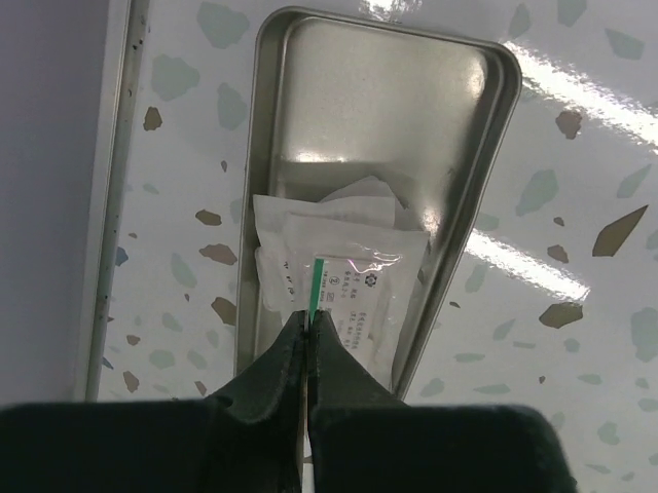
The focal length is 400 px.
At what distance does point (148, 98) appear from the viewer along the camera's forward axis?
0.586ft

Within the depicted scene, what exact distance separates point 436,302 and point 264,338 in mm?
102

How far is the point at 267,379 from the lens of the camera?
0.281 ft

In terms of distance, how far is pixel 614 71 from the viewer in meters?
0.139

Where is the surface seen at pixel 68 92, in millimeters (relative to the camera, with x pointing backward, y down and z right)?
(-187, -74, -126)

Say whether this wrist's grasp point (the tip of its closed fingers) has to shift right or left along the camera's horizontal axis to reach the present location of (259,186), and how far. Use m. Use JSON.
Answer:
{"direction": "left", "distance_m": 0.025}

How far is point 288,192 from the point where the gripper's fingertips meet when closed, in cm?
6.5

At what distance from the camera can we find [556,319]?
0.621ft

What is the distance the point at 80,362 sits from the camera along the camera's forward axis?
309mm

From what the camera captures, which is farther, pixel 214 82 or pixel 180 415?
pixel 214 82

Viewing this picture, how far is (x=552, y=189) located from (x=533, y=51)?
5.4 centimetres

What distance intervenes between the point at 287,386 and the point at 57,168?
0.197 meters

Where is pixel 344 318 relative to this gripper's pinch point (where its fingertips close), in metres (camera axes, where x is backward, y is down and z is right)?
(-0.042, 0.008, 0.013)

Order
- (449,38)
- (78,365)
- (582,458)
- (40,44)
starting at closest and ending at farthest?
(449,38) < (40,44) < (582,458) < (78,365)

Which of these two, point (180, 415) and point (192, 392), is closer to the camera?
point (180, 415)

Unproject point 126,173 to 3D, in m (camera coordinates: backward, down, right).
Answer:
(-0.200, -0.039, -0.105)

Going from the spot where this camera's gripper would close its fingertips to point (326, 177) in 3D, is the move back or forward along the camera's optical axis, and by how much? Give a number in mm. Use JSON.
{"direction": "forward", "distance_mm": 31}

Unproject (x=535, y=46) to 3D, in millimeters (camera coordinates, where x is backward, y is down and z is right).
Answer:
(-141, -72, 71)

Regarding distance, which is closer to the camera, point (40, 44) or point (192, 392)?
point (40, 44)

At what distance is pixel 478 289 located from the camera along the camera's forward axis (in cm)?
19.0

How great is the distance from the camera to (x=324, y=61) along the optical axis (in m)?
0.157

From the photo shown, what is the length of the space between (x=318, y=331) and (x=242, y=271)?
0.078m

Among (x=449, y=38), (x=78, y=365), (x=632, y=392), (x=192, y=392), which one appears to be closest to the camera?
(x=449, y=38)

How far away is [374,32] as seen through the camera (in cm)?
14.9

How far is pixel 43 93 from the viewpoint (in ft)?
0.585

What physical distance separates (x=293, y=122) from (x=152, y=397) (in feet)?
0.735

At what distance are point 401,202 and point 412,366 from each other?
0.092 m
